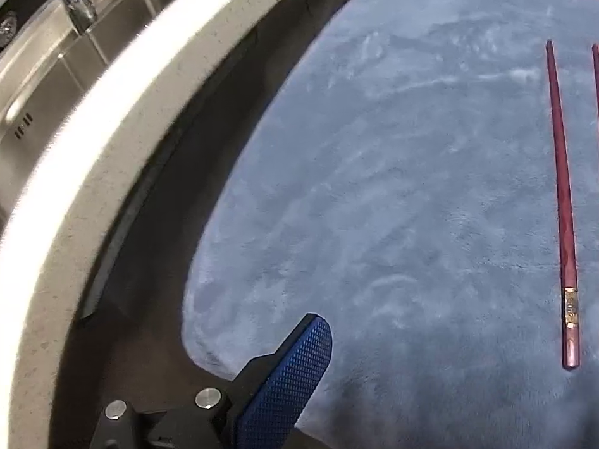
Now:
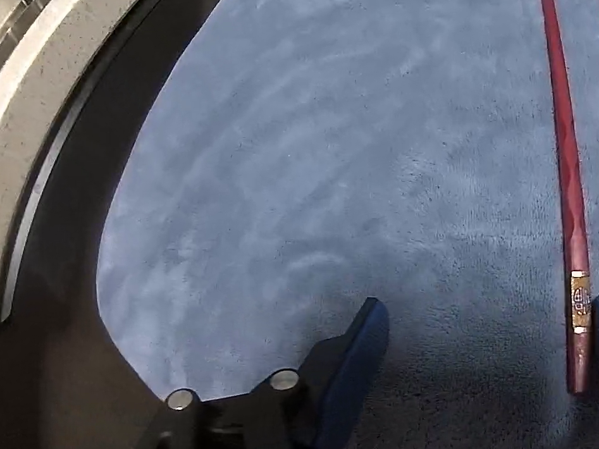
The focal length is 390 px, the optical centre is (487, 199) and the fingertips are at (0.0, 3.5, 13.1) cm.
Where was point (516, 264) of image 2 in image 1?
[529, 283]
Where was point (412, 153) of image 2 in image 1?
[460, 210]
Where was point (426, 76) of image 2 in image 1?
[469, 158]
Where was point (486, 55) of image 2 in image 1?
[510, 142]
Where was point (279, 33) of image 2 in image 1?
[353, 112]
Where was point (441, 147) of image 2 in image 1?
[480, 206]
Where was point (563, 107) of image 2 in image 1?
[563, 179]
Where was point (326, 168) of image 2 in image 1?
[398, 218]
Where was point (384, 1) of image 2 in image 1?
[433, 93]
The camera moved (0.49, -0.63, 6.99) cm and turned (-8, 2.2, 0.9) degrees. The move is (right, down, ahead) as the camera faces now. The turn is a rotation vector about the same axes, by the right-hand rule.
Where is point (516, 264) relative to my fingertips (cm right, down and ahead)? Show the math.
Same point in image 1: (529, 283)
Lens distortion: small
Corrected for the turn = (529, 283) rotated by (8, -2.2, -0.9) degrees = (514, 227)
Parallax in y = 227 - 264 = -37 px
Pixels from centre = 227 - 199 = 28 px
Depth = (focal length × move down - pixels from centre × move ahead) / parallax = (390 × (-0.63) - 28 × 6.99) / (-37) = (-245.7 - 195.72) / (-37) = -441.42 / (-37) = 11.9 cm
Right of the camera = (x - centre x) × depth / focal length = (516 - 487) × 11.9 / 390 = 0.9 cm
Down from the camera = (y - centre y) × depth / focal length = (264 - 199) × 11.9 / 390 = 2.0 cm
Offset = (right, down, depth) - fingertips = (0.9, 2.0, 11.9) - (0.0, 3.5, 13.1) = (0.9, -1.5, -1.2) cm
Is that point where the fingertips would close? maybe
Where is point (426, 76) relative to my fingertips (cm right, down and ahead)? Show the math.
Same point in image 1: (469, 158)
Lens distortion: too large to triangulate
Estimated depth ≈ 15.8 cm
Right of the camera ≈ -2.6 cm
Down from the camera ≈ -5.2 cm
Offset = (right, down, depth) - fingertips = (-2.6, -5.2, 15.8) - (0.0, 3.5, 13.1) = (-2.6, -8.7, 2.7) cm
Is that point where the fingertips would close? no
